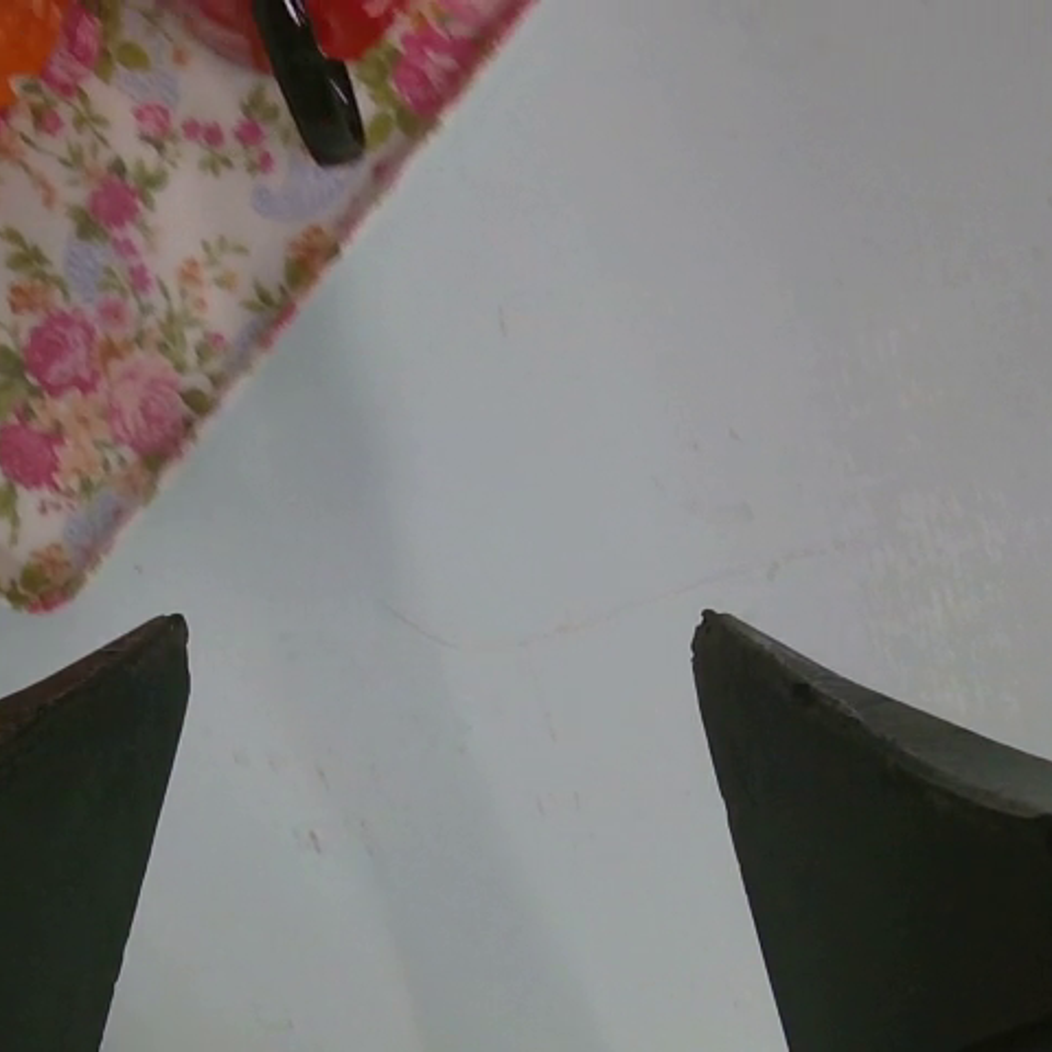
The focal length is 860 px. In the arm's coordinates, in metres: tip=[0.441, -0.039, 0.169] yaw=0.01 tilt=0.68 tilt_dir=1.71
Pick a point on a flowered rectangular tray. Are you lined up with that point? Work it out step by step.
Flowered rectangular tray: pixel (71, 373)
Spot straight below the gripper: (492, 491)
Gap right in the picture ≈ -0.149 m
Gap up in the picture ≈ 0.042 m
Picture right, in the arm's axes = (cos(yaw), sin(yaw)) = (cos(0.01), sin(0.01)) = (1.000, 0.010)
Picture up, in the arm's axes = (-sin(yaw), cos(yaw)) = (-0.010, 1.000)
Move = gap right × picture right + gap up × picture up = -0.149 × (1.000, 0.010) + 0.042 × (-0.010, 1.000) = (-0.149, 0.041) m
New position = tip + move = (0.441, -0.039) + (-0.149, 0.041) = (0.292, 0.002) m
Distance to move = √((-0.149)² + 0.041²) = 0.155 m
Lined up (within 0.02 m)? 0.155 ≥ 0.02, so no
